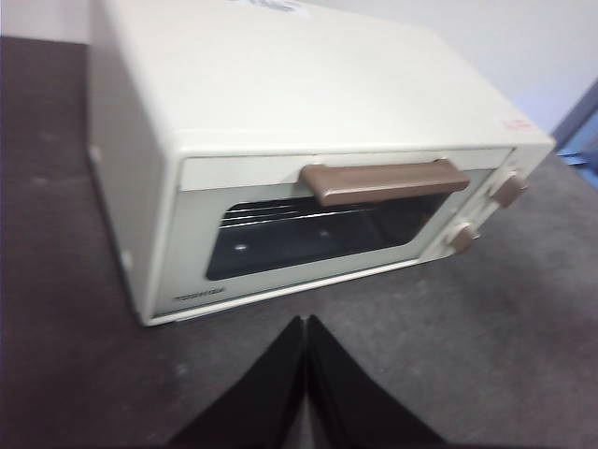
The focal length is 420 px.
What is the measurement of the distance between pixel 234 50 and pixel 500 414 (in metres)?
0.415

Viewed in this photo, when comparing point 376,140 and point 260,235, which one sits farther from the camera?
point 260,235

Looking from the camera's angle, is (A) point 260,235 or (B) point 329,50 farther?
(A) point 260,235

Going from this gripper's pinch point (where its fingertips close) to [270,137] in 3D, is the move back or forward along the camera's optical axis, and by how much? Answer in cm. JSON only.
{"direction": "forward", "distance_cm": 12.2}

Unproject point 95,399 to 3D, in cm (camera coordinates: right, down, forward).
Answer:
(-15.2, 12.6, 30.8)

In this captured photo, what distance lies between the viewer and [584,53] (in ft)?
3.855

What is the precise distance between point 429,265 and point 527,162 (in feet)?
0.606

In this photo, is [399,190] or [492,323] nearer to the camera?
[399,190]

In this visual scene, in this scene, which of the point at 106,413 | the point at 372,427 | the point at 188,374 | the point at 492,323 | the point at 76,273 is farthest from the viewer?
the point at 492,323

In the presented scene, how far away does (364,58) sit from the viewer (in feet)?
1.225

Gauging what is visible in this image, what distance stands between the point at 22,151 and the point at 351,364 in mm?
470

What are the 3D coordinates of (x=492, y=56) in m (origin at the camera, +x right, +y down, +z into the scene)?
(0.435, -0.393, 0.994)

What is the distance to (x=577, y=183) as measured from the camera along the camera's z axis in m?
0.887

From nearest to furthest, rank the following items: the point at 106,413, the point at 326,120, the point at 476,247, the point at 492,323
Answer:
the point at 326,120 < the point at 106,413 < the point at 492,323 < the point at 476,247

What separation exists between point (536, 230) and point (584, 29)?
729 millimetres

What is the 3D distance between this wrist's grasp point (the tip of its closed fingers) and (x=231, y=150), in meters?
0.133

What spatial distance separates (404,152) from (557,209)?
2.013 feet

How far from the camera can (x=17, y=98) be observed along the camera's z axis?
485 millimetres

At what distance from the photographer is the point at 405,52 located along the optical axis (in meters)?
0.420

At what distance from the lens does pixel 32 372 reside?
30.5cm

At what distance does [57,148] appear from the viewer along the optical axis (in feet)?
1.499

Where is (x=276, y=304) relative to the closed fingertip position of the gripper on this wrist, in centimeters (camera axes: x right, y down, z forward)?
(-3.1, 4.9, 29.5)

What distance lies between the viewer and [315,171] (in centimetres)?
26.3

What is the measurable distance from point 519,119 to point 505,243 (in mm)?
283

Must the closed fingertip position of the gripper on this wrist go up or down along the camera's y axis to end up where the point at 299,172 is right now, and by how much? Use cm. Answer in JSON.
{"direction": "up", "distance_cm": 6.3}

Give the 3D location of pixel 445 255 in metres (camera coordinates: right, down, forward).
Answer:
(0.168, 0.037, 0.514)

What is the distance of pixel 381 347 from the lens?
42.9 centimetres
